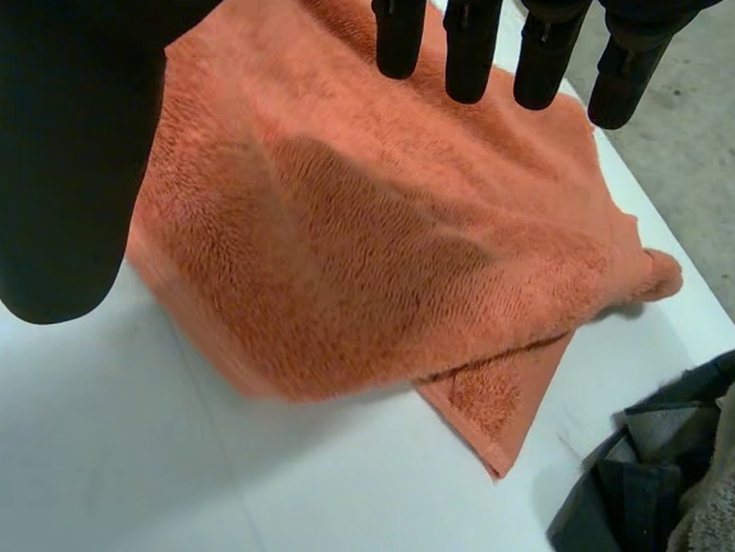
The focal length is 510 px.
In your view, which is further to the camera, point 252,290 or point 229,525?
point 252,290

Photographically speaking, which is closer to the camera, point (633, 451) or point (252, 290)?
point (252, 290)

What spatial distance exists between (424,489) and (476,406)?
42 mm

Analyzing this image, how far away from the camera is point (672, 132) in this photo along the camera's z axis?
0.520m

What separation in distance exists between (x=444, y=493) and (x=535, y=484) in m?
0.051

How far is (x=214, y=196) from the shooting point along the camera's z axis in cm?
17.6

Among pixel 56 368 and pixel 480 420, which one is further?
pixel 480 420

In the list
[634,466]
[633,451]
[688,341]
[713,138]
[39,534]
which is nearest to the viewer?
[39,534]

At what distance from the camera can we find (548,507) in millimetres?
207

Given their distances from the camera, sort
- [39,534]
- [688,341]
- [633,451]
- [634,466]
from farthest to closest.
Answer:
[688,341] → [633,451] → [634,466] → [39,534]

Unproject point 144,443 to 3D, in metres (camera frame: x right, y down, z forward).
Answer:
(-0.060, 0.045, 0.135)

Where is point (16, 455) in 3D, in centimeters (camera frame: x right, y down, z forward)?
(-8.4, 4.3, 12.0)

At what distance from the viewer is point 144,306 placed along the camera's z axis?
15.1cm

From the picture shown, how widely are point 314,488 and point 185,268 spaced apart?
80mm

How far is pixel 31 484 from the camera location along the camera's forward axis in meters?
0.119

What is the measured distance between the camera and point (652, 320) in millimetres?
367

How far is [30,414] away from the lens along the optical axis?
125 mm

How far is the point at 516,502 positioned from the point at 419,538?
52 millimetres

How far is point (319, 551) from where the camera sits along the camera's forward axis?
0.485 feet

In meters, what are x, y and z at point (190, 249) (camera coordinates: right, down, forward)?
(-0.057, -0.009, 0.164)

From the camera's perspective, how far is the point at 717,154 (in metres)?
0.495

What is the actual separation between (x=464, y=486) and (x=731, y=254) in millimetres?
468

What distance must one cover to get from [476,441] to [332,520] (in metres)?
0.071
